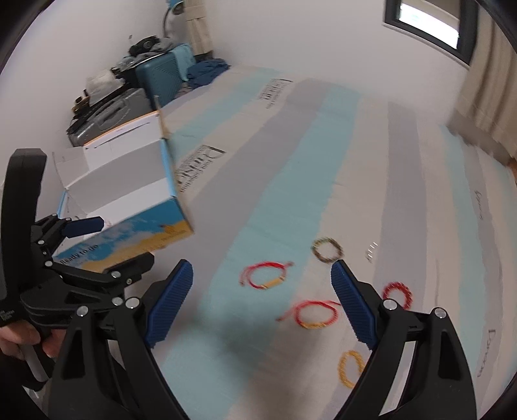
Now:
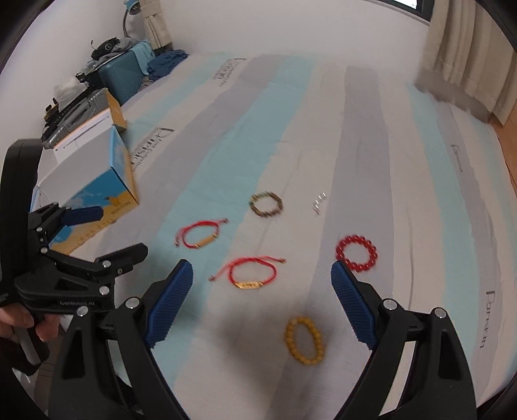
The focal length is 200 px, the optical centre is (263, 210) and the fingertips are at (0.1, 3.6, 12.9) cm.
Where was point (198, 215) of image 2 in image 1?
[263, 256]
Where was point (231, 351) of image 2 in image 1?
[292, 380]
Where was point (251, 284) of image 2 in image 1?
[315, 324]
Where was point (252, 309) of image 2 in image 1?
[314, 345]
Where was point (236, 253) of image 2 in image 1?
[302, 296]
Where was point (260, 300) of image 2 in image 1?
[322, 338]
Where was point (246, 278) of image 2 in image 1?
[311, 319]
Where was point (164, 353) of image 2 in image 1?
[222, 383]
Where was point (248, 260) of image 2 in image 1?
[313, 303]
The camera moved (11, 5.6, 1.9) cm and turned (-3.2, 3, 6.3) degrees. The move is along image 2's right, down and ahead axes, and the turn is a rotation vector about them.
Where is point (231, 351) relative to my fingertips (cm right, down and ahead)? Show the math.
Same point in image 1: (292, 380)
Lens distortion: too large to triangulate
Depth: about 23.3 cm
Right of the camera: about -4.7 cm
Down from the camera: about 20.4 cm
From the fingertips = (right, down, depth) - fingertips = (-4.7, 20.4, 23.3) - (0.1, 3.6, 12.9) = (-4.8, 16.8, 10.4) cm
Is that point where the fingertips would close? no
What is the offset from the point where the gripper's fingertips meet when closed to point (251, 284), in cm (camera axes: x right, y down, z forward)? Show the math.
Same point in image 1: (315, 324)
Lens distortion: too large to triangulate
Depth: about 28.1 cm
Right of the camera: about -1.9 cm
Down from the camera: about 11.0 cm
From the fingertips = (right, down, depth) - fingertips = (-1.9, 11.0, 28.1) - (0.1, 3.6, 12.9) = (-2.0, 7.4, 15.2) cm
Is that point where the fingertips would close? no
